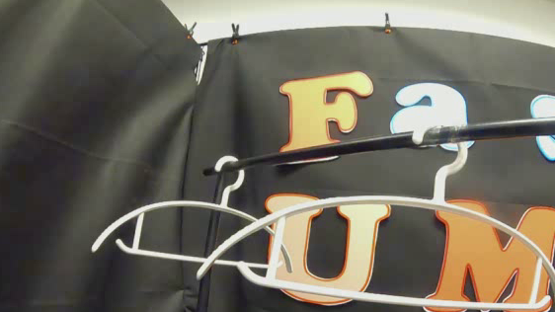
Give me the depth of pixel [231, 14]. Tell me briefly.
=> Maybe 1.803 m.
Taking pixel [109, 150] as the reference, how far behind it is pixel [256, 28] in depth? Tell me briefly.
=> Roughly 0.487 m farther from the camera.
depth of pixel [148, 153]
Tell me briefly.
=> I'd say 0.825 m.
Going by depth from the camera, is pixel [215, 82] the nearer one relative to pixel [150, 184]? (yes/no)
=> no
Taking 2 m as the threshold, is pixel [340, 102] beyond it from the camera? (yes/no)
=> no
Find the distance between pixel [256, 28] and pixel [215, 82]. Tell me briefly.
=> About 0.322 m.
